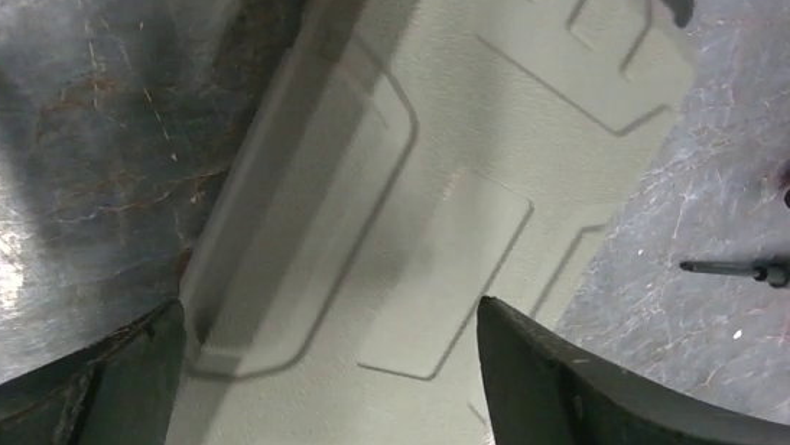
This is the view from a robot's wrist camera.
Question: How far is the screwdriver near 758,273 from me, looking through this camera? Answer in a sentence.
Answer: I'd say 321mm.

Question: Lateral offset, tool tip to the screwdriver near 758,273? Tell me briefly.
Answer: Close to 244mm to the right.

